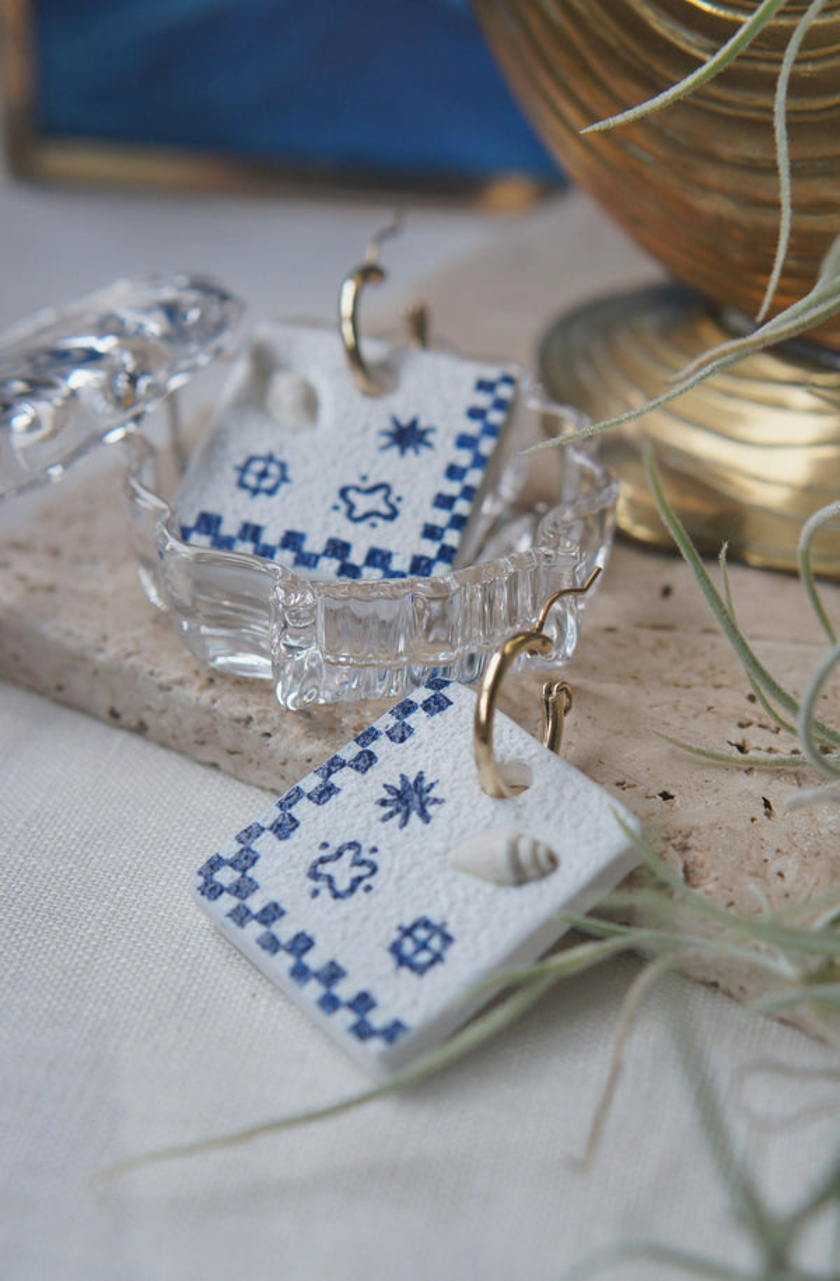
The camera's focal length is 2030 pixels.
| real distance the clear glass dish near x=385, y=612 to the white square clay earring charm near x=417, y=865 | 2 cm |
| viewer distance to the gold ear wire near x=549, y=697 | 15 cm |
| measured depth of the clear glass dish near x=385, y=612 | 16 cm |
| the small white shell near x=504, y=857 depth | 14 cm |
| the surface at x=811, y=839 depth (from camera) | 15 cm |
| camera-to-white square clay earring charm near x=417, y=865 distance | 14 cm |
